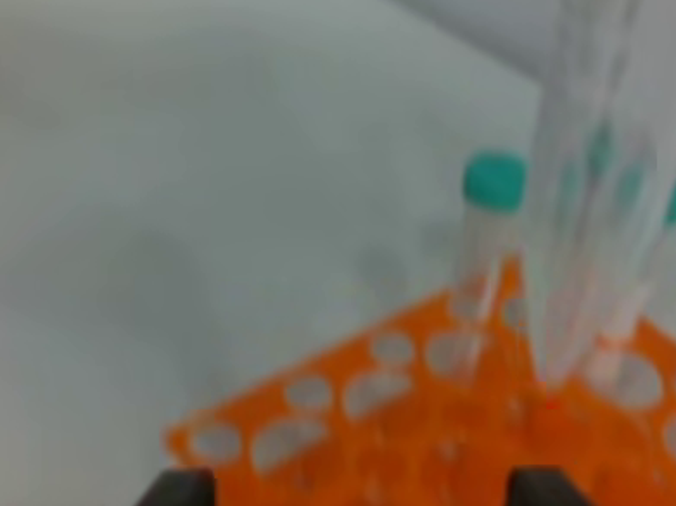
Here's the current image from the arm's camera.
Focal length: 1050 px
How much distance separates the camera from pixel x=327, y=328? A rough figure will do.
Around 435 mm.
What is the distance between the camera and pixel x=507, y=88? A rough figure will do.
Estimated at 600 mm.
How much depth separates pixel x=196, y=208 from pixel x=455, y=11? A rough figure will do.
Pixel x=455, y=11 sits 166 mm further back.
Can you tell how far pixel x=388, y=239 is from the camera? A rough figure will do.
Maybe 485 mm.
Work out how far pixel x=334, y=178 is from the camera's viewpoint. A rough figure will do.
It's 518 mm away.
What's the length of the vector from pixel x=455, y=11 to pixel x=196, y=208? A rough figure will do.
Looks like 252 mm.
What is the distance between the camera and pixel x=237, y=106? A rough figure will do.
It's 561 mm away.
